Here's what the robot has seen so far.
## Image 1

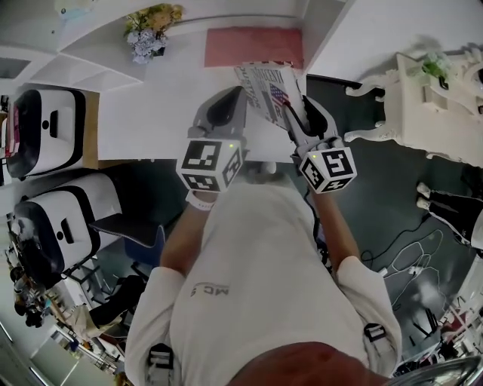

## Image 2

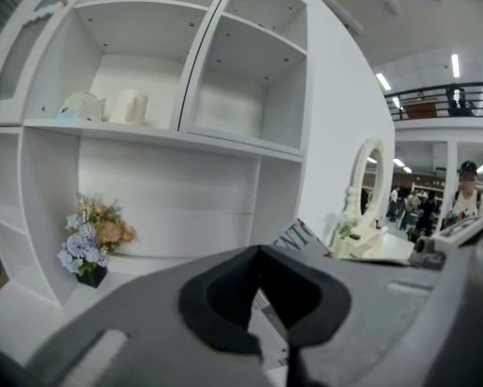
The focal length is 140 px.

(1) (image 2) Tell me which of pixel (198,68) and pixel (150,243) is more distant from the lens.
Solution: pixel (150,243)
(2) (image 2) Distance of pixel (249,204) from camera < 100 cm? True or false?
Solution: true
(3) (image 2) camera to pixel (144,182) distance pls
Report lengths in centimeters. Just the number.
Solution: 40.5
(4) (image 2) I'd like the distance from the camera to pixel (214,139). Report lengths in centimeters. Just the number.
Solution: 23.9
